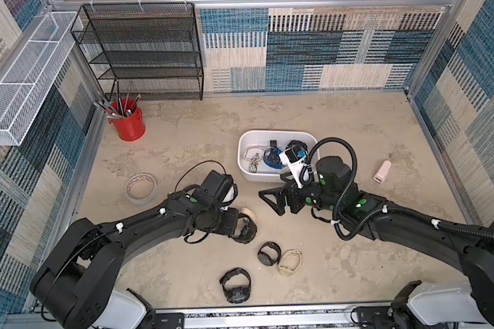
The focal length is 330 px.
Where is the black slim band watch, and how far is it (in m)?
(269, 254), 0.856 m
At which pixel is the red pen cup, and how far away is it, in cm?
(131, 127), 109.6 cm
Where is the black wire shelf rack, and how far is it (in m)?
(163, 59), 1.155 m
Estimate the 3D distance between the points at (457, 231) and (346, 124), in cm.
66.8
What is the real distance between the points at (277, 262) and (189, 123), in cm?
55.1
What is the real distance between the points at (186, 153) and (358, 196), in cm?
57.6
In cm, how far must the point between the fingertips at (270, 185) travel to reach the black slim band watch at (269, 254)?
18.6
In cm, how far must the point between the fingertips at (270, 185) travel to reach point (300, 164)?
12.7
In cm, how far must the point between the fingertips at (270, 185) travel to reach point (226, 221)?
14.2
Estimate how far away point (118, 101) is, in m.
1.06
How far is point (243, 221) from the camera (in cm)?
91.3
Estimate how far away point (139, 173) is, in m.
1.01
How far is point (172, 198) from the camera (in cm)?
63.1
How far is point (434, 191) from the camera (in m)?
0.98
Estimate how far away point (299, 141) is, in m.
1.02
